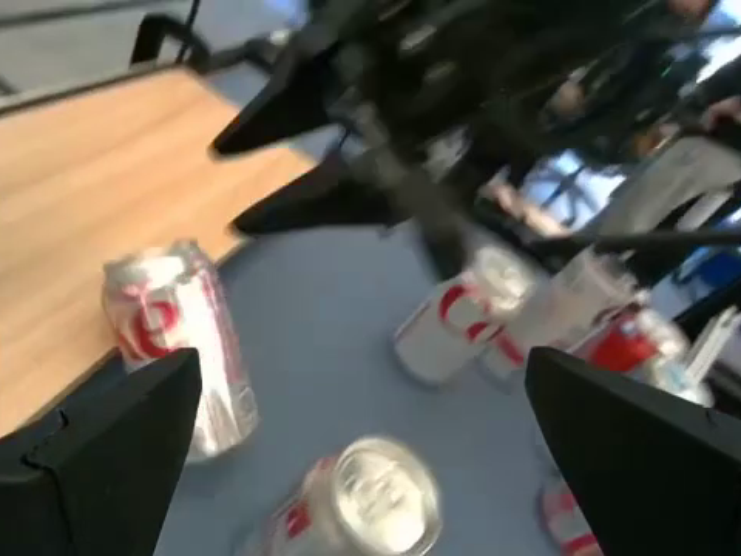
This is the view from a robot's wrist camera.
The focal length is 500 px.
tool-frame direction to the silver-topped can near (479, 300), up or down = Down.
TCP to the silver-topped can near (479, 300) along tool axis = 27 cm.
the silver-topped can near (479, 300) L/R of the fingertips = Right.
